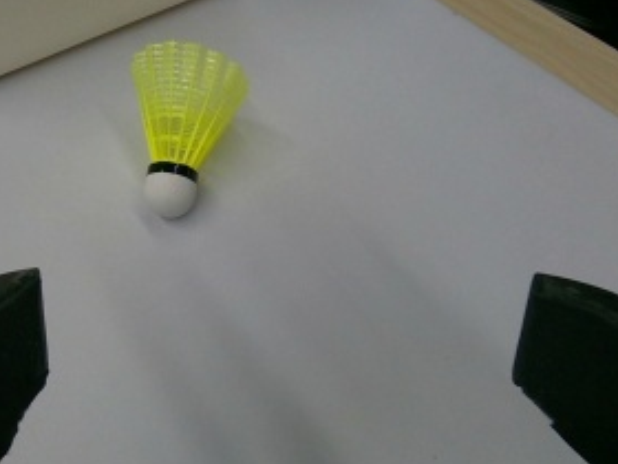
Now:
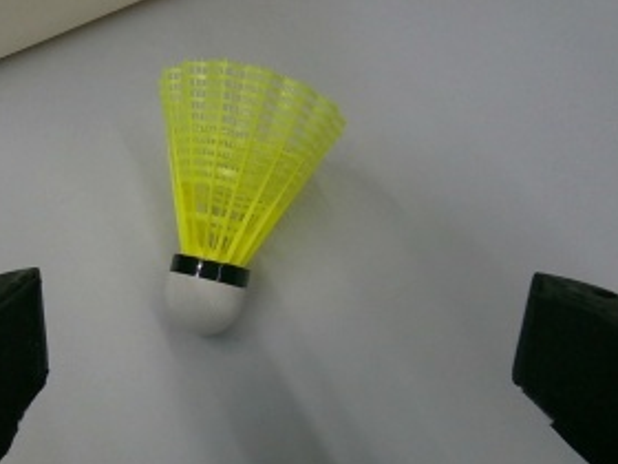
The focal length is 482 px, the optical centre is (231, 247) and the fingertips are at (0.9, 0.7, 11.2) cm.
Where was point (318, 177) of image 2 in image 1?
[238, 127]
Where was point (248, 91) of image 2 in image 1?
[187, 58]
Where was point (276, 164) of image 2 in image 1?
[208, 102]
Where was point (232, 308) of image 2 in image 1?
[189, 192]
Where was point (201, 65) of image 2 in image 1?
[158, 45]
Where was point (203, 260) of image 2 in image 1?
[167, 163]
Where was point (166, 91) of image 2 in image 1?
[137, 66]
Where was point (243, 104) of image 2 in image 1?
[185, 66]
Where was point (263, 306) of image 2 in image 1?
[209, 204]
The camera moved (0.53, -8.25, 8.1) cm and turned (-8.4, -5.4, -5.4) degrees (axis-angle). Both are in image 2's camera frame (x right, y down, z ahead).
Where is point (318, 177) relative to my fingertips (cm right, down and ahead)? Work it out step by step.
Same point in image 1: (238, 127)
Lens distortion: small
Without the rotation = (238, 127) rotated by (8.4, 5.4, 5.4) degrees = (301, 51)
Disparity in y = 51 − 177 = -126 px
Pixels from centre = 51 − 247 = -196 px
Depth = (focal length × move down − pixels from centre × move ahead) ÷ disparity = (482 × (-8.25) − (-196) × 8.1) ÷ (-126) = (-3976.5 − (-1587.6)) ÷ (-126) = -2388.9 ÷ (-126) = 19.0 cm
Right of the camera = (x − centre x) × depth ÷ focal length = (318 − 231) × 19.0 ÷ 482 = 3.4 cm
Down from the camera = (y − centre y) × depth ÷ focal length = (177 − 247) × 19.0 ÷ 482 = -2.8 cm
From the fingertips = (right, down, depth) − fingertips = (3.4, -2.8, 19.0) − (0.9, 0.7, 11.2) = (2.5, -3.5, 7.8) cm
Between the fingers? no
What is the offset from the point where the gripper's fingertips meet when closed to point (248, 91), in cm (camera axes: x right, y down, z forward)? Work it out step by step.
Same point in image 1: (187, 58)
Lens distortion: small
Without the rotation = (187, 58) rotated by (8.4, 5.4, 5.4) degrees = (254, -30)
Disparity in y = -30 − 91 = -121 px
Pixels from centre = -30 − 247 = -277 px
Depth = (focal length × move down − pixels from centre × move ahead) ÷ disparity = (482 × (-8.25) − (-277) × 8.1) ÷ (-121) = (-3976.5 − (-2243.7)) ÷ (-121) = -1732.8 ÷ (-121) = 14.3 cm
Right of the camera = (x − centre x) × depth ÷ focal length = (248 − 231) × 14.3 ÷ 482 = 0.5 cm
Down from the camera = (y − centre y) × depth ÷ focal length = (91 − 247) × 14.3 ÷ 482 = -4.6 cm
From the fingertips = (right, down, depth) − fingertips = (0.5, -4.6, 14.3) − (0.9, 0.7, 11.2) = (-0.4, -5.3, 3.1) cm
Between the fingers? no
